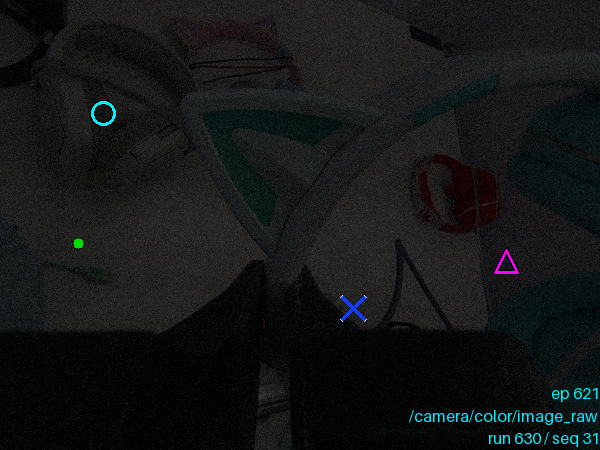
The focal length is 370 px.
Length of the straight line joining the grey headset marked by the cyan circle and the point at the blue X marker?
17.3 inches.

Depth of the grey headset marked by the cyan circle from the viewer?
14.6 inches.

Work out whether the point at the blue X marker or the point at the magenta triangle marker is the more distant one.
The point at the magenta triangle marker.

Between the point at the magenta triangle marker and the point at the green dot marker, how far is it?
31.8 inches.

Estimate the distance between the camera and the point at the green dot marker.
16.3 inches.

